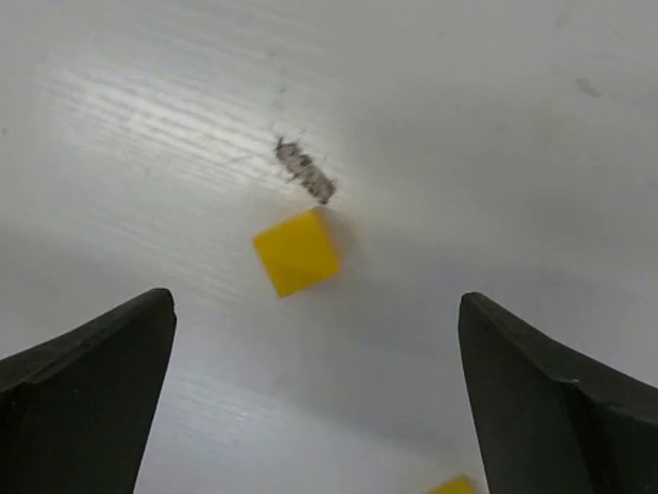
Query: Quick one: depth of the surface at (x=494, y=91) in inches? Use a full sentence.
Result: The camera sees the surface at (x=494, y=91) at a depth of 8.6 inches.
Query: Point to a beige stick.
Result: I can't see the beige stick here.
